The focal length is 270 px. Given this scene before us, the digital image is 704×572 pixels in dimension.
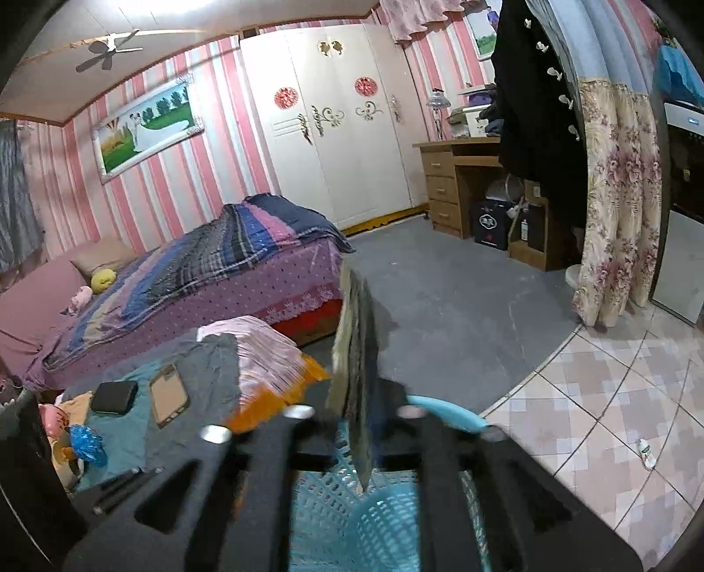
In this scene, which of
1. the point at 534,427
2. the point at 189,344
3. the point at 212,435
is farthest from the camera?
the point at 534,427

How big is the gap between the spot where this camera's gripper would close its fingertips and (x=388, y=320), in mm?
1147

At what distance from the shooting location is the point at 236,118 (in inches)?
87.28

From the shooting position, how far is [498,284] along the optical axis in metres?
1.276

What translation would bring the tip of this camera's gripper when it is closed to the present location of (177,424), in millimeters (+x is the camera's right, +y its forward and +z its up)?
(-258, 172, -163)

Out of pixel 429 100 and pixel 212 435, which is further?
pixel 429 100

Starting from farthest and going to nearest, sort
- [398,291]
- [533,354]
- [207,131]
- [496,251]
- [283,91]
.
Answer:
[207,131] > [283,91] > [496,251] > [398,291] > [533,354]

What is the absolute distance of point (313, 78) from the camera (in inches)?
72.30

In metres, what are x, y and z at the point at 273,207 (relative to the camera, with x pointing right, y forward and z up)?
(-0.537, 1.743, 0.560)

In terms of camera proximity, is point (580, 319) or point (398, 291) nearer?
point (580, 319)

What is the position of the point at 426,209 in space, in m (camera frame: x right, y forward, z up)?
(0.760, 2.657, 0.827)

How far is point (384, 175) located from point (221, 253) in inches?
73.32

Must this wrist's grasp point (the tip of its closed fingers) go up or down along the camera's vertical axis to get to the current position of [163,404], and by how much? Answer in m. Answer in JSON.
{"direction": "down", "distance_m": 0.156}

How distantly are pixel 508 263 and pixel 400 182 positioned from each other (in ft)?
4.751

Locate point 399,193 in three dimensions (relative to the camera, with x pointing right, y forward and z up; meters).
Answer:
(0.460, 2.515, 0.931)

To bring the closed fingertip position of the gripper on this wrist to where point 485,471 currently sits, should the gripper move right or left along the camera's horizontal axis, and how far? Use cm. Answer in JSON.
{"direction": "right", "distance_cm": 3.5}

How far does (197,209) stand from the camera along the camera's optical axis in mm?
2430

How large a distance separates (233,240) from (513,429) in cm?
130.0

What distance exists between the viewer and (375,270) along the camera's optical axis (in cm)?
176.7

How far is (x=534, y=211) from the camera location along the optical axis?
121.2 centimetres

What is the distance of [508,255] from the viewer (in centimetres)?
150.2

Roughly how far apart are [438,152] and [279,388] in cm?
185.2

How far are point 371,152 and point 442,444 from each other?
256.6cm

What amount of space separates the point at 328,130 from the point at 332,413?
8.056 feet

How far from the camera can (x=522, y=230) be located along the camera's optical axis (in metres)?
1.383

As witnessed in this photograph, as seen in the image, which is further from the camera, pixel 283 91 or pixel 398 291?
pixel 283 91

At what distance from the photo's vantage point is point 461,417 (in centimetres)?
24.2
